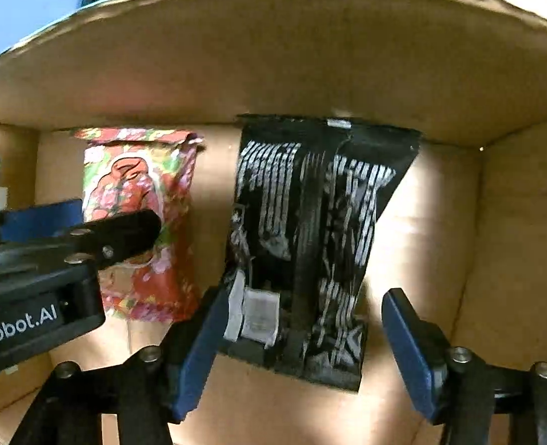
Input: quick q: point (403, 139) farther from cam than point (241, 352)?
Output: no
Input: How far back from the lens is the red bag? Reply in plain English.
Output: Along the camera's viewing axis, the red bag is 0.163m out.
Input: What's the distance to point (115, 171) from the camera position? Reply in plain English.
Output: The depth of point (115, 171) is 0.166m.
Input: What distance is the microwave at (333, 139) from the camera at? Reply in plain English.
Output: I don't see any microwave in this image.
